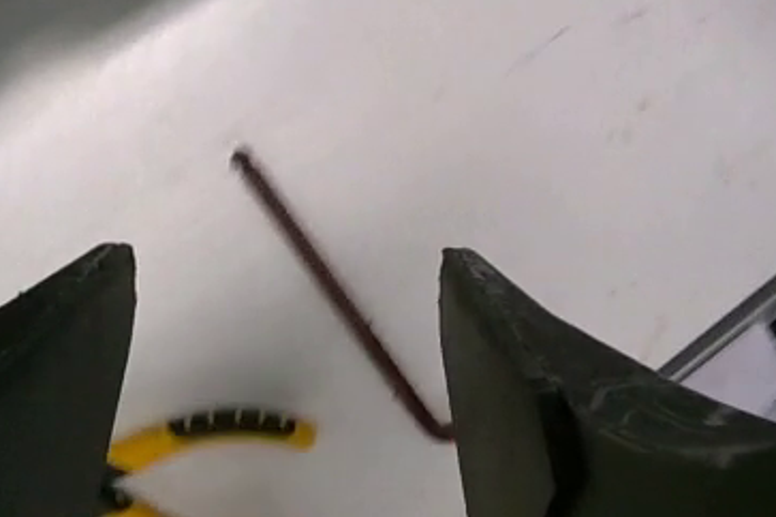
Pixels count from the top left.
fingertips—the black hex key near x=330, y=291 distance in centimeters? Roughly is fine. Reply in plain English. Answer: The straight-line distance between the gripper tips and the black hex key near x=330, y=291 is 21 centimetres.
